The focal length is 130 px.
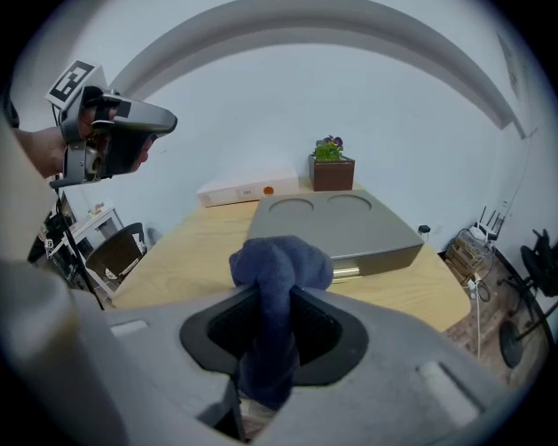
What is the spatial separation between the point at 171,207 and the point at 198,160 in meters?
0.402

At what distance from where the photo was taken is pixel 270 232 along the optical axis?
18.8 cm

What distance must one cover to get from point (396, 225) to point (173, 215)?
1066 mm

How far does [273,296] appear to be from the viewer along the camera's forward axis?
0.309ft

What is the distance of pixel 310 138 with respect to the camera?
0.496m

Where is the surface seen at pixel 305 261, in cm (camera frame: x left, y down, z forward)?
(-2.2, 3.1, 10.6)

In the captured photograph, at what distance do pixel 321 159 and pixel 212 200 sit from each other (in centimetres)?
37.3

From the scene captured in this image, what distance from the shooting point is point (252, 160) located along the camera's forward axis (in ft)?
1.840

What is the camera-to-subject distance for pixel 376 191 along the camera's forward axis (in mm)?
586

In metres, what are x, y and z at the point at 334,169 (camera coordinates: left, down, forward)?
(-0.167, -0.161, 0.375)

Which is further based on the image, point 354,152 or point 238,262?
point 354,152

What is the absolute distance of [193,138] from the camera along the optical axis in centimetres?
51.2

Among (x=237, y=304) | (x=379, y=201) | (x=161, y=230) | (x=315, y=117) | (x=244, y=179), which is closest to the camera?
(x=237, y=304)

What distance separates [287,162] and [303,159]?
7.1 centimetres

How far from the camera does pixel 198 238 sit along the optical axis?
0.925 ft

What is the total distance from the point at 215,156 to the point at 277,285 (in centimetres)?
65.8

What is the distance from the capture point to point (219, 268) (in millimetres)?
204

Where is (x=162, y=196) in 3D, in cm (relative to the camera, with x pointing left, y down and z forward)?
(74.3, -16.8, 69.0)

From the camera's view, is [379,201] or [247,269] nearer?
[247,269]

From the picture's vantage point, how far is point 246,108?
0.443 meters

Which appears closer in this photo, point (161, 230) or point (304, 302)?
point (304, 302)

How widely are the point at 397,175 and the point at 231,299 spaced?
0.824 metres

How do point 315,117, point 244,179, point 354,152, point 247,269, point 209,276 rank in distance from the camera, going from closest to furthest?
point 247,269
point 209,276
point 244,179
point 315,117
point 354,152
